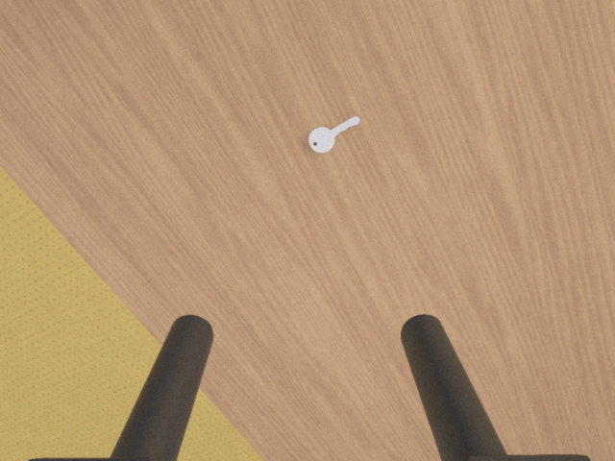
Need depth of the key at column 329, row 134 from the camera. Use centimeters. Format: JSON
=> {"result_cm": 38.7}
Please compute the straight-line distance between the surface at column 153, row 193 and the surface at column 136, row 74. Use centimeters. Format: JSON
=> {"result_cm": 12.1}
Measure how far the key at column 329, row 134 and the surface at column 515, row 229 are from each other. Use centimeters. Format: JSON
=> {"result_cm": 22.8}
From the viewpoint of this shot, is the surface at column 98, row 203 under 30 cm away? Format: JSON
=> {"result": false}
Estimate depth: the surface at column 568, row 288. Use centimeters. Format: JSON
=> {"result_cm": 45.7}
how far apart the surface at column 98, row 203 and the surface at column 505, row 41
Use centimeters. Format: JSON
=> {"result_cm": 43.8}
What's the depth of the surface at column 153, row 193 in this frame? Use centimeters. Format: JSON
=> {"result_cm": 42.8}
